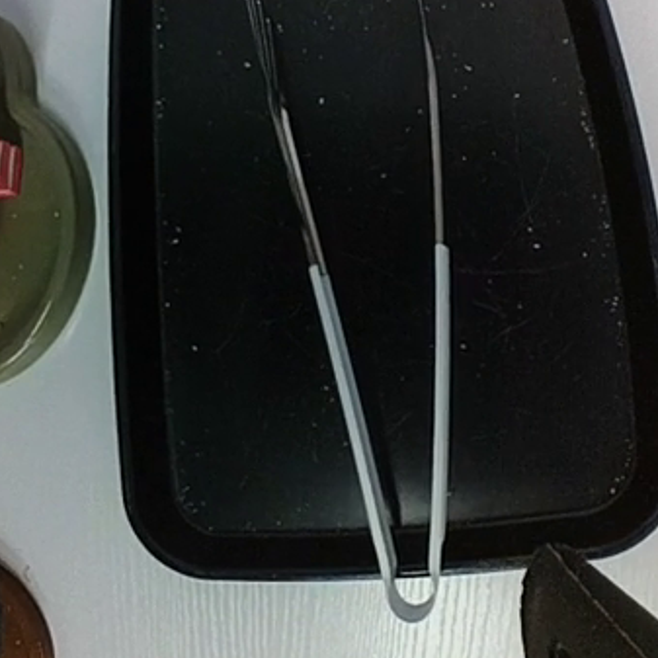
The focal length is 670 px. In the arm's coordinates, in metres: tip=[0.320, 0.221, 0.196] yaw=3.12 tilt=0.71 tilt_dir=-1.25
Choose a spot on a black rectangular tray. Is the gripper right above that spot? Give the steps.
Black rectangular tray: at (567, 444)
Going straight down, the gripper lands at: (387, 459)
Gap right in the picture ≈ 0.080 m
Gap up in the picture ≈ 0.003 m
Picture right, in the arm's axes = (cos(yaw), sin(yaw)) = (cos(3.12), sin(3.12)) = (-1.000, 0.022)
Picture up, in the arm's axes = (-sin(yaw), cos(yaw)) = (-0.022, -1.000)
Move = gap right * picture right + gap up * picture up = 0.080 * (-1.000, 0.022) + 0.003 * (-0.022, -1.000) = (-0.080, -0.001) m
Goal = tip + move = (0.320, 0.221) + (-0.080, -0.001) = (0.240, 0.220) m
Distance to move = sqrt((-0.080)^2 + (-0.001)^2) = 0.080 m
Lined up (within 0.02 m)? 0.080 >= 0.02, so no
